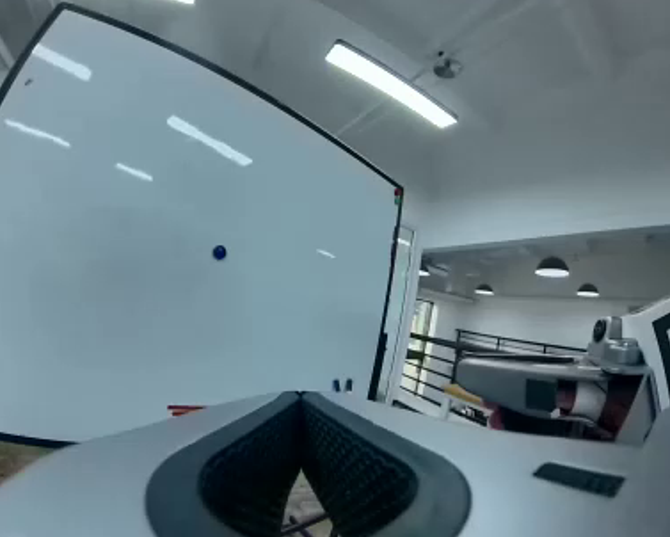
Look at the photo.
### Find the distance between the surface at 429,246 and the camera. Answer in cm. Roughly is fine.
342

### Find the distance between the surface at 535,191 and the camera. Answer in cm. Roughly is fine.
268

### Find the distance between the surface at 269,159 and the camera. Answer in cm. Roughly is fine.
60

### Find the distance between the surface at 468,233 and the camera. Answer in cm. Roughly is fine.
312

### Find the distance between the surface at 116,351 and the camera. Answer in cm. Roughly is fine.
39

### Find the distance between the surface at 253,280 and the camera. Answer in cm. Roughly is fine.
58

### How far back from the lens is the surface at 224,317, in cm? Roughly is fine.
54

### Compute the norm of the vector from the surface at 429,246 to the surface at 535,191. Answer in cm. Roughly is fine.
145

